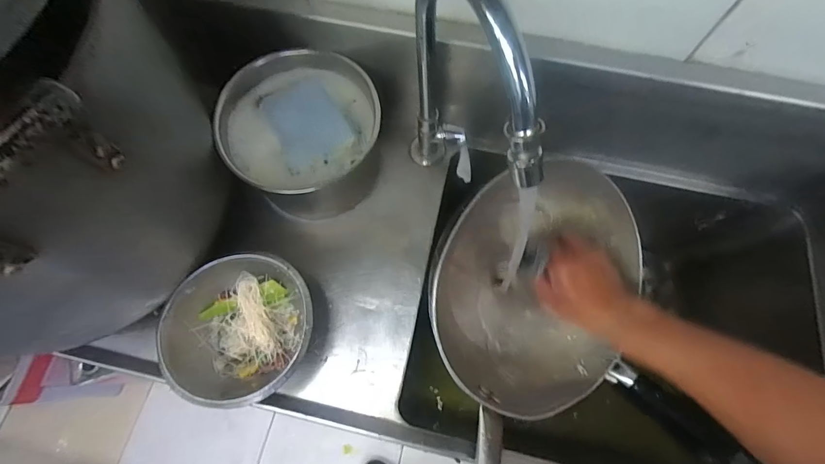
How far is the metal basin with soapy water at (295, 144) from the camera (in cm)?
44.5
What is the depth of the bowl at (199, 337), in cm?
40.8
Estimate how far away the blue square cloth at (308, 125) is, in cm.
41.7
